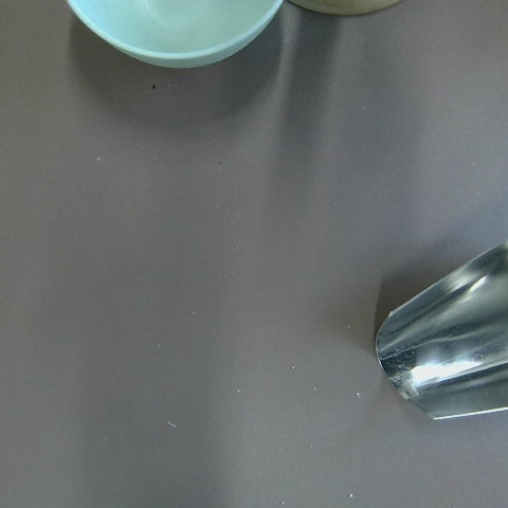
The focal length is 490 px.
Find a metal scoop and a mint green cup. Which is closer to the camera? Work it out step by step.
Metal scoop: at (487, 341), depth ≈ 28.3 cm
Mint green cup: at (162, 32), depth ≈ 31.2 cm
Depths: 28.3 < 31.2
Closer to the camera: metal scoop
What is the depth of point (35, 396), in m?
0.310
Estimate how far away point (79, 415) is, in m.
0.310
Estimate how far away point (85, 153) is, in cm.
31.3
